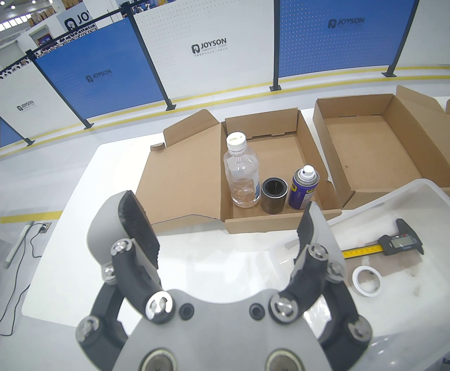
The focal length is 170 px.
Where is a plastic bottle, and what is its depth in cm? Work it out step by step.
Location: (241, 160)
Edges: (225, 172), (258, 167)
Size in pixels = sqrt((258 - 225)**2 + (172 - 167)**2) = 33 px
Real size ~ 6.1 cm
Distance from the camera = focal length * real size / size in pixels = 170 * 6.1 / 33 = 31.4 cm
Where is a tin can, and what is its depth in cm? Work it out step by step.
Location: (305, 179)
Edges: (292, 182), (313, 192)
Size in pixels = sqrt((313 - 292)**2 + (192 - 182)**2) = 23 px
Real size ~ 4.0 cm
Distance from the camera = focal length * real size / size in pixels = 170 * 4.0 / 23 = 29.6 cm
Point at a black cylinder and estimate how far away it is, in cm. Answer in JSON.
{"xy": [274, 189], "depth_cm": 34.1}
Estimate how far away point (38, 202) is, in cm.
179.4
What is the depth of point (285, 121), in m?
0.467
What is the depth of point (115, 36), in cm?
175.0
